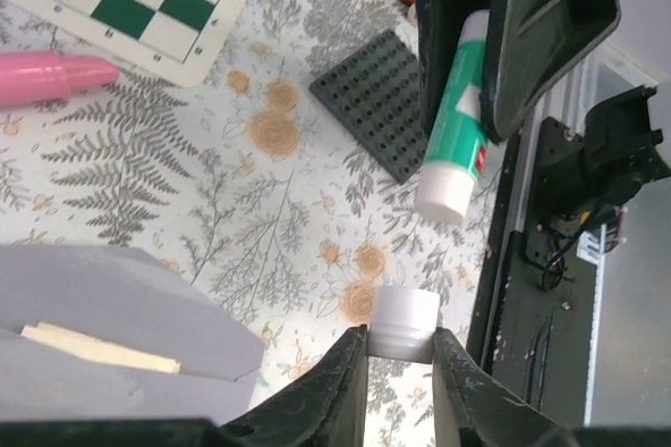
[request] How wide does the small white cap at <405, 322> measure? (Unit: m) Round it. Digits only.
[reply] 0.02
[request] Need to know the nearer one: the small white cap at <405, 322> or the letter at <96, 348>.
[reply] small white cap
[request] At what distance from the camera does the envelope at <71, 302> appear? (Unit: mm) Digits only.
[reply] 332
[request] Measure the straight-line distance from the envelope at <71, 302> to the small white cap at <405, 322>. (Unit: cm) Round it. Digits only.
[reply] 30
